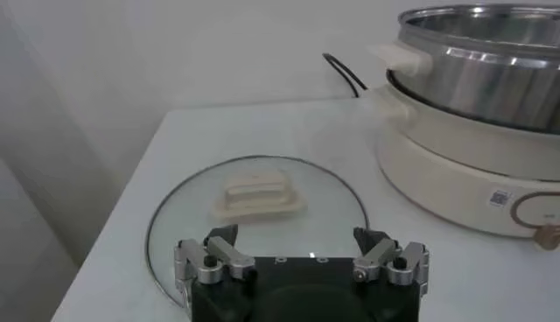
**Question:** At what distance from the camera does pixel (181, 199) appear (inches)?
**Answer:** 15.4 inches

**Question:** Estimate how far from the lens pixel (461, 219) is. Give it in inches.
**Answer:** 13.4 inches

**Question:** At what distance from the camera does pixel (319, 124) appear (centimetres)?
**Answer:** 56.9 centimetres

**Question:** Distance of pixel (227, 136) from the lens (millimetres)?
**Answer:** 536 millimetres

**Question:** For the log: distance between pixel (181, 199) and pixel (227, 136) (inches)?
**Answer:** 7.1 inches

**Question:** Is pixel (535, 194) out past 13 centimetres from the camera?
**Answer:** yep

